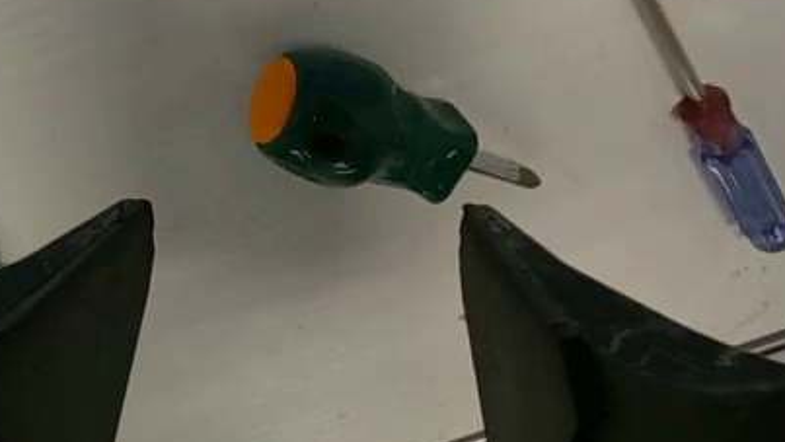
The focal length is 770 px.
<question>After rotating the image a quarter turn to the right, would the stubby green-handled screwdriver @ (334, 121) sit above or below the thin shaft @ (653, 18)?
1. below 2. above</question>
<answer>2. above</answer>
<question>Approaching the stubby green-handled screwdriver @ (334, 121) to sweep it over to the thin shaft @ (653, 18): come at it from the left or right, in camera terms?
1. left 2. right</question>
<answer>1. left</answer>
